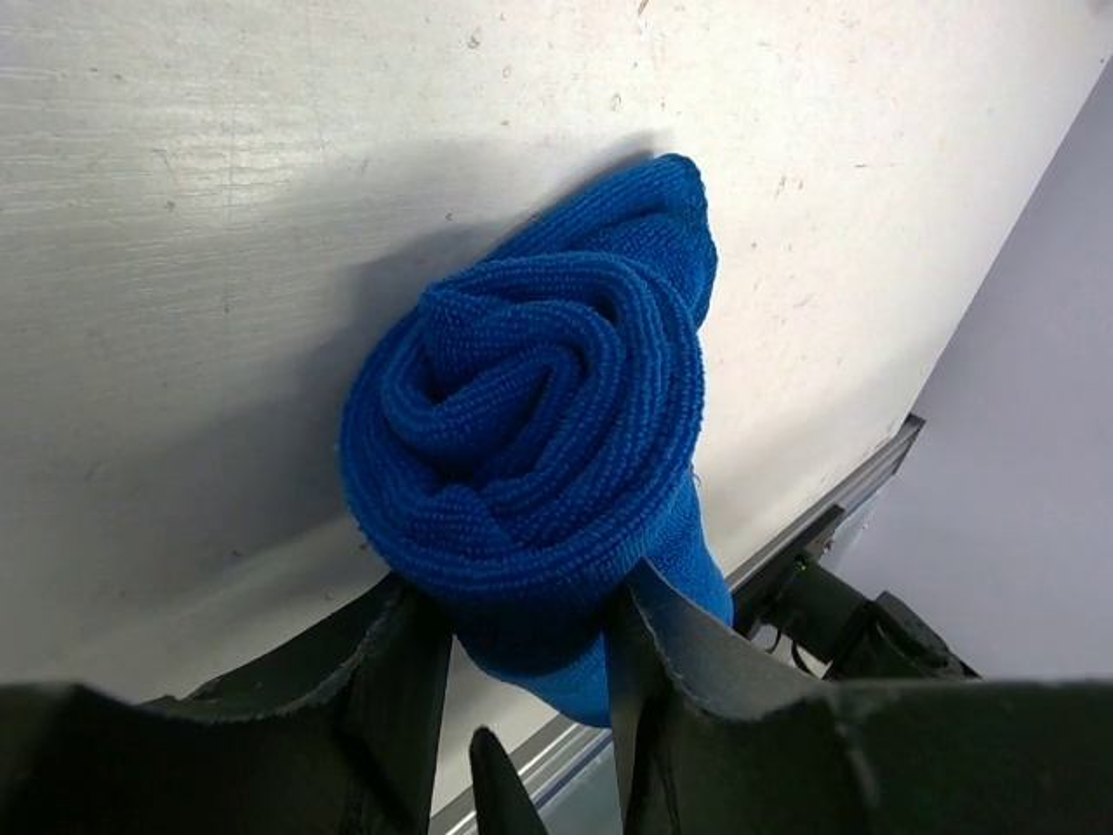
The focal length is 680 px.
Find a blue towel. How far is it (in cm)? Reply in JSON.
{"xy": [519, 430], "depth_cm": 11.8}
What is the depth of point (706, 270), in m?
0.161
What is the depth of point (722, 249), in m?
0.216
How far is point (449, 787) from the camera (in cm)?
28.9
